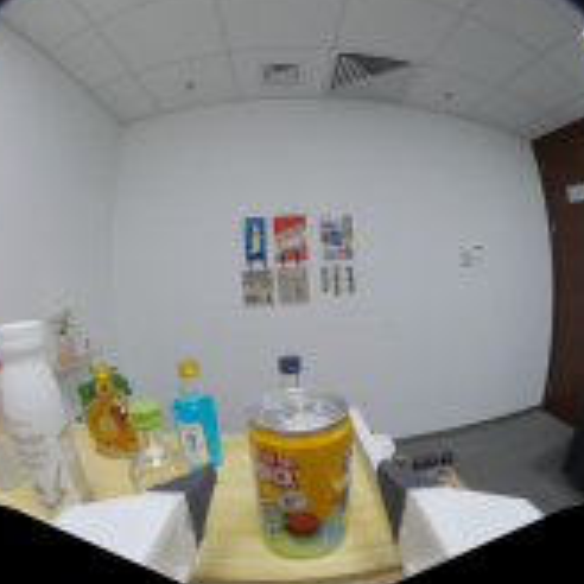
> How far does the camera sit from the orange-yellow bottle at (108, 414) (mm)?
240 mm
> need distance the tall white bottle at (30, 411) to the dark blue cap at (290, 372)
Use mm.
199 mm
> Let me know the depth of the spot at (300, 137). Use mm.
1939 mm
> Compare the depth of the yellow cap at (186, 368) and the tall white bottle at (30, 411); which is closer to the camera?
the tall white bottle
